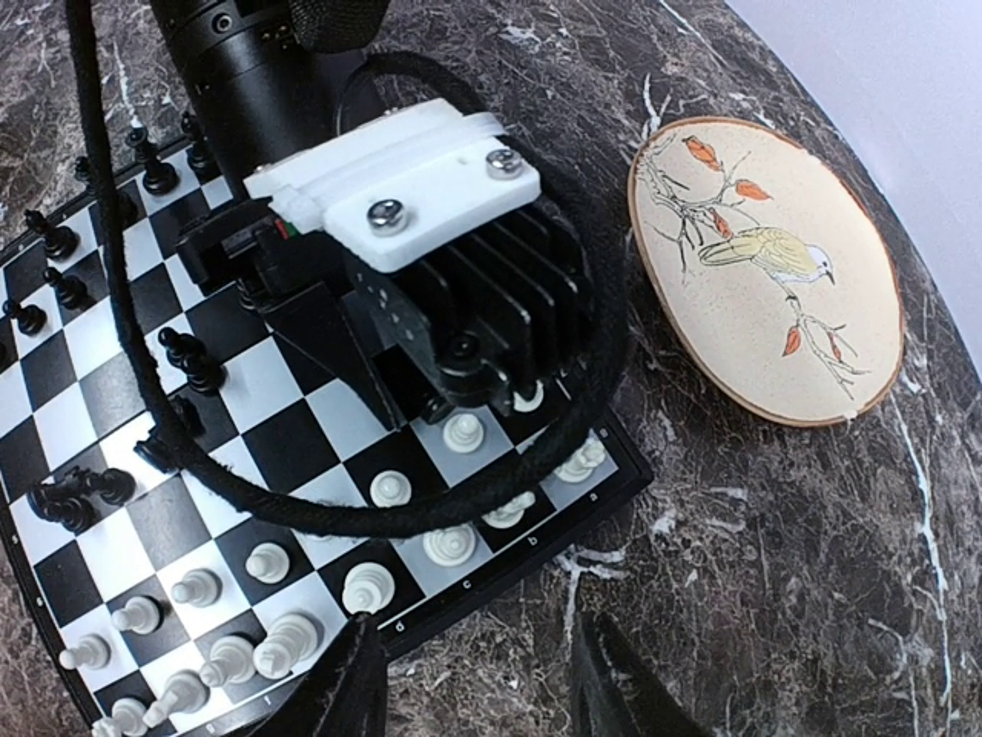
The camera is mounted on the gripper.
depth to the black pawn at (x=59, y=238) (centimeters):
20.5
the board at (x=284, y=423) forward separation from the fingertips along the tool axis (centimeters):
11.3
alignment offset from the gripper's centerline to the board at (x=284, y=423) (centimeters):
7.9 left, 2.1 down
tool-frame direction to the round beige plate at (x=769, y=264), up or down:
up
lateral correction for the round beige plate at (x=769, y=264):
right
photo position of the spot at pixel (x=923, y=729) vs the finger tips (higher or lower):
lower
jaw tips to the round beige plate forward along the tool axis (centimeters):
20.7
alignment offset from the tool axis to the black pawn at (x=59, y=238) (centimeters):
21.5 left, 5.9 up
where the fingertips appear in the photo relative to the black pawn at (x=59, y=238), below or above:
below
